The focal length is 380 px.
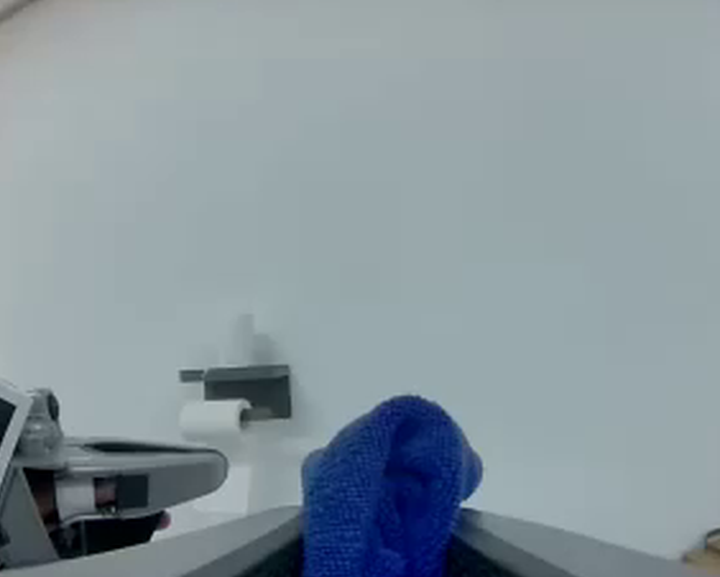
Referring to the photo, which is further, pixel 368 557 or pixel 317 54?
pixel 317 54

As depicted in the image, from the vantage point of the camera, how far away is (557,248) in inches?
26.95

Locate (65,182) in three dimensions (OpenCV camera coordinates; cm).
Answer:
(-75.6, -27.6, 85.2)

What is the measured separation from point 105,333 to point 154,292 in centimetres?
15.0

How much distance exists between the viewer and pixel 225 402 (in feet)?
2.059

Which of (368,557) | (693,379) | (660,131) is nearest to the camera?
(368,557)

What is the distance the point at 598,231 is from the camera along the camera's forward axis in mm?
681

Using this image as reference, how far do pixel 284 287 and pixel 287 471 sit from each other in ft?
1.131

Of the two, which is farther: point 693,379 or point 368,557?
point 693,379

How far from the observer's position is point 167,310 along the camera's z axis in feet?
2.462

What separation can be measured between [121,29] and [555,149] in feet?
4.042

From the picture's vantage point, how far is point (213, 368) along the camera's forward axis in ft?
2.211

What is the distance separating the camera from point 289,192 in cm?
76.9

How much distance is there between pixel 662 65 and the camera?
739 mm

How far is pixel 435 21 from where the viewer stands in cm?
82.2

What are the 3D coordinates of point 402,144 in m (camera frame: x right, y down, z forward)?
(0.084, -0.297, 0.763)

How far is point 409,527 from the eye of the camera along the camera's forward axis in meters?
0.085

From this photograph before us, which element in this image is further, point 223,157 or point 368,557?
point 223,157

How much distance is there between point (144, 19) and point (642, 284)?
4.762ft

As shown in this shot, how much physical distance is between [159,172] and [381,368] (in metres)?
0.658

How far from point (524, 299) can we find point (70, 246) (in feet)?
3.341

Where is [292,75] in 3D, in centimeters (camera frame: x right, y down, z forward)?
(-15.9, -49.1, 82.9)

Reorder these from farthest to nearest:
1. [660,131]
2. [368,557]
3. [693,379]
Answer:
[660,131] > [693,379] > [368,557]
